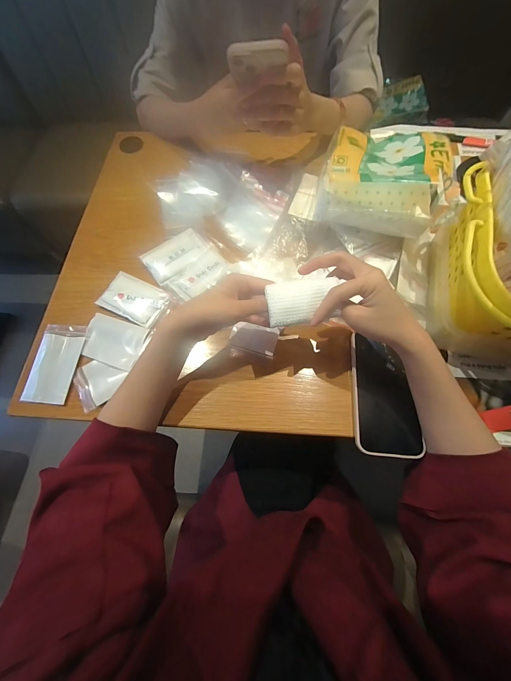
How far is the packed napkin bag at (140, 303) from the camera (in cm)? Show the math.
Edges: (108, 286), (164, 313)
Actual size ≈ 9.8 cm
Apparent size = √((164 − 108)² + (313 − 286)²) = 62 px
Focal length ≈ 260 px
Depth = focal length × actual size / apparent size = 260 × 9.8 / 62 = 41.1 cm
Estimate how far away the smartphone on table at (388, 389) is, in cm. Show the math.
Edges: (382, 344), (386, 457)
Actual size ≈ 15.0 cm
Apparent size = √((386 − 382)² + (457 − 344)²) = 113 px
Depth = focal length × actual size / apparent size = 260 × 15.0 / 113 = 34.5 cm
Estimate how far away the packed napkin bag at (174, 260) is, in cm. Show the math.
Edges: (149, 272), (200, 236)
Actual size ≈ 10.4 cm
Apparent size = √((200 − 149)² + (272 − 236)²) = 62 px
Depth = focal length × actual size / apparent size = 260 × 10.4 / 62 = 43.6 cm
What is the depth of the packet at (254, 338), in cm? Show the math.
Edges: (230, 334), (276, 345)
Actual size ≈ 6.8 cm
Apparent size = √((276 − 230)² + (345 − 334)²) = 47 px
Depth = focal length × actual size / apparent size = 260 × 6.8 / 47 = 37.6 cm
